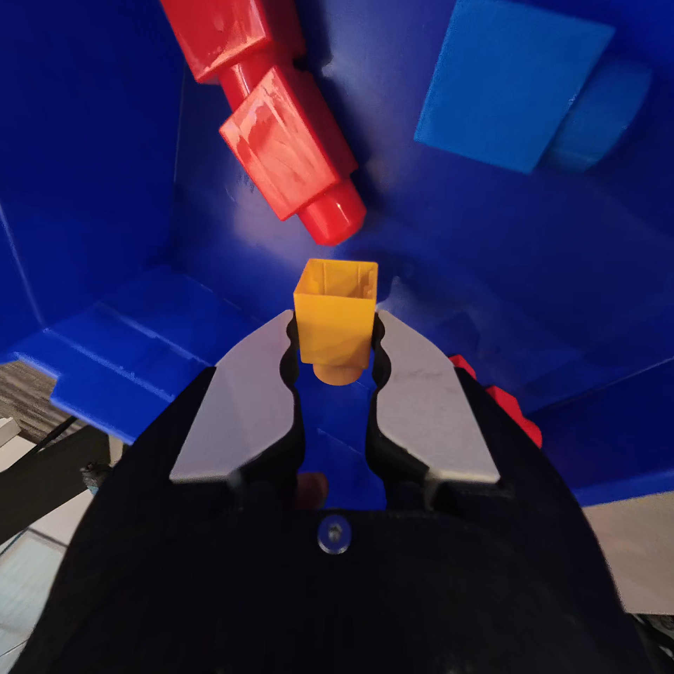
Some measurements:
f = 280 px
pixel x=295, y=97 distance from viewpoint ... 9.2 cm.
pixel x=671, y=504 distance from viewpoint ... 20.0 cm.
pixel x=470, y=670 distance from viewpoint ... 3.6 cm.
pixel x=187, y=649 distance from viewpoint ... 3.8 cm.
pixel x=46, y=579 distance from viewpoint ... 310.1 cm.
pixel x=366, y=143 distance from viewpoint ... 12.0 cm.
